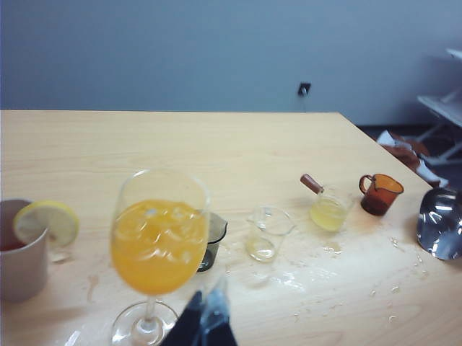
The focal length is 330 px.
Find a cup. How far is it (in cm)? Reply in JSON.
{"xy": [384, 189], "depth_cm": 59.4}
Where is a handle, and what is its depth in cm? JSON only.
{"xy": [307, 180], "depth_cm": 59.5}
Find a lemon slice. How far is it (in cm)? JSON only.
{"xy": [53, 215], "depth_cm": 32.6}
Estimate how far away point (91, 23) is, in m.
1.501
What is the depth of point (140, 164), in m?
0.590
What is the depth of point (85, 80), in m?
1.662
